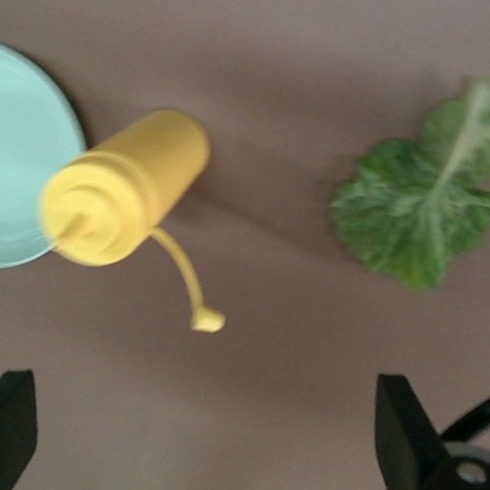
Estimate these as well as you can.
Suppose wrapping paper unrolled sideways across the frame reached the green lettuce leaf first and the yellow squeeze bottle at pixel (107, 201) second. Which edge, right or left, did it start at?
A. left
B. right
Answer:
B
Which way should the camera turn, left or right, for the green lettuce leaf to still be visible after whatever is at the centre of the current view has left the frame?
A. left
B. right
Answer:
B
